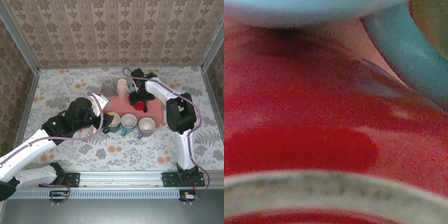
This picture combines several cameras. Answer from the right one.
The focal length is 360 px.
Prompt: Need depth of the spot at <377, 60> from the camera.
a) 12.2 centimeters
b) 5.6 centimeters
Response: a)

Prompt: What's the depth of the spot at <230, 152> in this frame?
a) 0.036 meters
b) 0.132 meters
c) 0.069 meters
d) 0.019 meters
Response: a)

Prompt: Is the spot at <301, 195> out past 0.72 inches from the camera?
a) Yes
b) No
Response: a)

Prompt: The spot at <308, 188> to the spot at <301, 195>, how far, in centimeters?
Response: 0.1 centimeters

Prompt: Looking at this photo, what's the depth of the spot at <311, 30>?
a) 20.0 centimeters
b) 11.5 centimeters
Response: b)

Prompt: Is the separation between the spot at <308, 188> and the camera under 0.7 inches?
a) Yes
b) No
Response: b)

